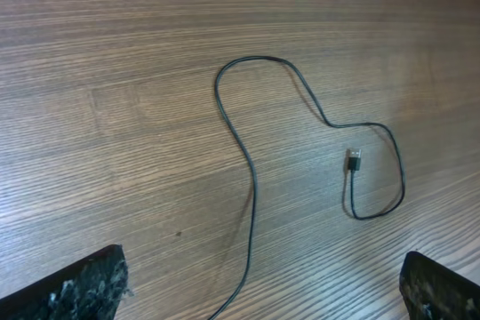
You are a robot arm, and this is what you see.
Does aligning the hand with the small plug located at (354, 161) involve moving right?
Yes.
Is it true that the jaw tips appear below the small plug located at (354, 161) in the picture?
Yes.
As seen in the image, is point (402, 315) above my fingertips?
No.
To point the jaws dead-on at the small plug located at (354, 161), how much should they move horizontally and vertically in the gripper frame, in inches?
4.4 in right, 3.6 in down.
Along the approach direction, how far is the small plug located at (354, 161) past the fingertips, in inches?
Roughly 10.4 in.
